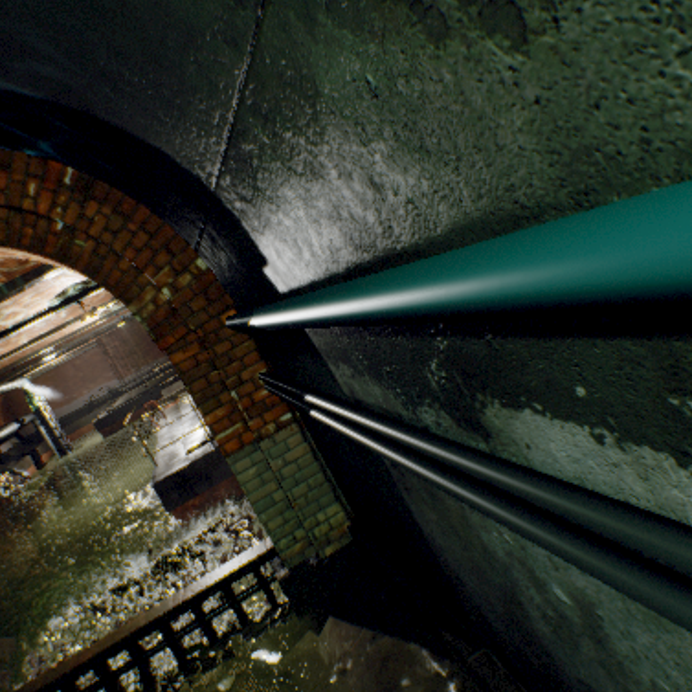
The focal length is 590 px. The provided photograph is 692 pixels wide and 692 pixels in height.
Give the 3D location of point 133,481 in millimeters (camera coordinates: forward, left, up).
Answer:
(35098, 13282, -8427)

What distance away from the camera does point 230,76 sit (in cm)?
146

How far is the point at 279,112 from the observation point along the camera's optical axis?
1394 mm

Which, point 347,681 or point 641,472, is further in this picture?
point 347,681

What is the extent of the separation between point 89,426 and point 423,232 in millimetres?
47484

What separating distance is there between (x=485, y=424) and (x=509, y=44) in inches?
37.3

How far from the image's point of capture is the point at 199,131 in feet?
6.58

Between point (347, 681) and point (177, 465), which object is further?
point (177, 465)

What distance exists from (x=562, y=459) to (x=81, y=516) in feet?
128

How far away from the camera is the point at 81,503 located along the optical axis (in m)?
37.7

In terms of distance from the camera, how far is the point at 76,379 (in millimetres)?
45356

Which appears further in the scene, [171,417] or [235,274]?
[171,417]

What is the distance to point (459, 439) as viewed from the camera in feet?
5.57

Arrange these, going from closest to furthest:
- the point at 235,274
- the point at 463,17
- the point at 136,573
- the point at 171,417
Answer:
the point at 463,17 < the point at 235,274 < the point at 171,417 < the point at 136,573

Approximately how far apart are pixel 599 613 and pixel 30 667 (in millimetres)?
7020

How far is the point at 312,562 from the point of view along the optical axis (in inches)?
188

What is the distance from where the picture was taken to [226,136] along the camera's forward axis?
1832 mm

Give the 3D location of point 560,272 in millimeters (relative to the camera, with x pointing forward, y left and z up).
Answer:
(683, -234, 81)

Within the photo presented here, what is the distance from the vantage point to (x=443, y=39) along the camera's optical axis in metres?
0.80

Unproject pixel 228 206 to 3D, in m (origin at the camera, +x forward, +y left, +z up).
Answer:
(2.49, 0.51, 0.60)

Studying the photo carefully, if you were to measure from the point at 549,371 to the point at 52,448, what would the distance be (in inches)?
1771

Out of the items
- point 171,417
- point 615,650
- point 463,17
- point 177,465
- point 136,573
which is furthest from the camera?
point 136,573

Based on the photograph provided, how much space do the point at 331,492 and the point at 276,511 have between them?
487 mm
